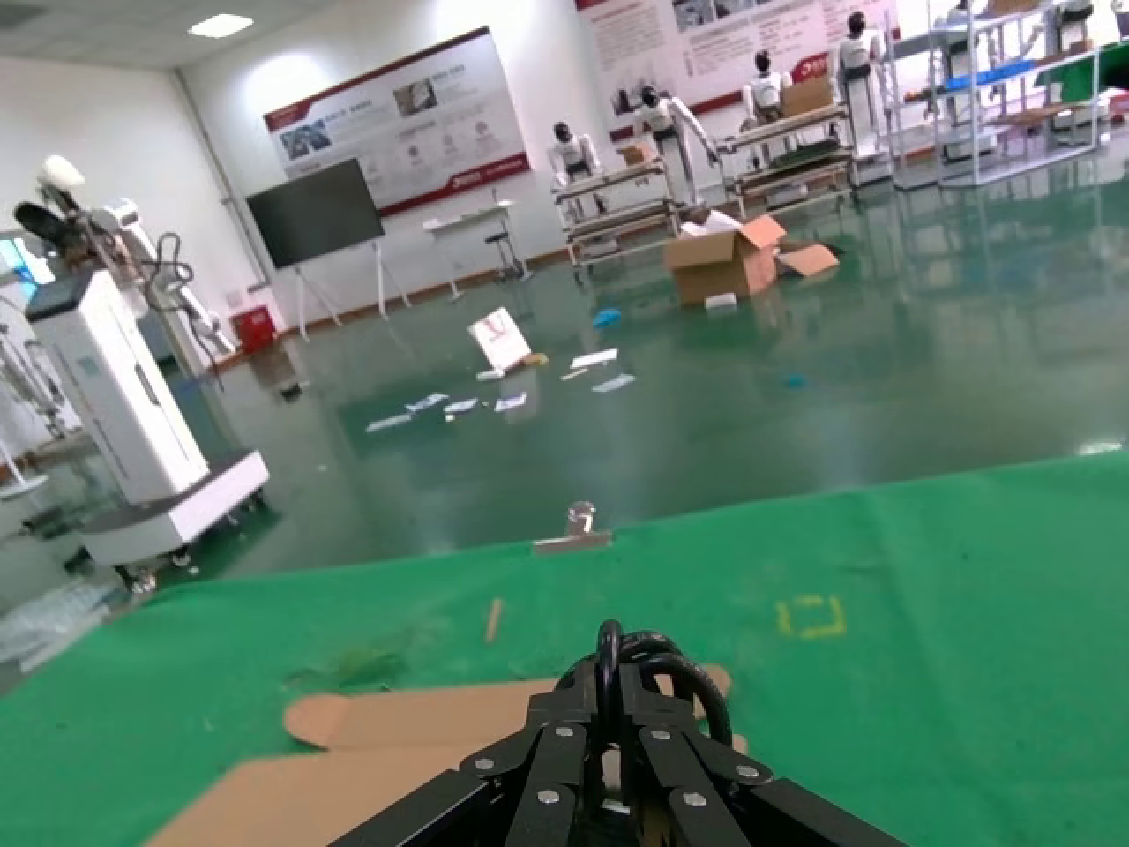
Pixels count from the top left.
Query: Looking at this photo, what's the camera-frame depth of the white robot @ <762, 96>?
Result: Approx. 6.308 metres
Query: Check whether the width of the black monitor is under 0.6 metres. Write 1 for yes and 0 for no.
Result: 0
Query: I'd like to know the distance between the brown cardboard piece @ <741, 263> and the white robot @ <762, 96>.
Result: Approx. 3.220 metres
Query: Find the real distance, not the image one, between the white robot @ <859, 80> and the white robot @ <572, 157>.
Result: Approx. 2.703 metres
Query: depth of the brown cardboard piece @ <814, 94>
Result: Approx. 6.161 metres
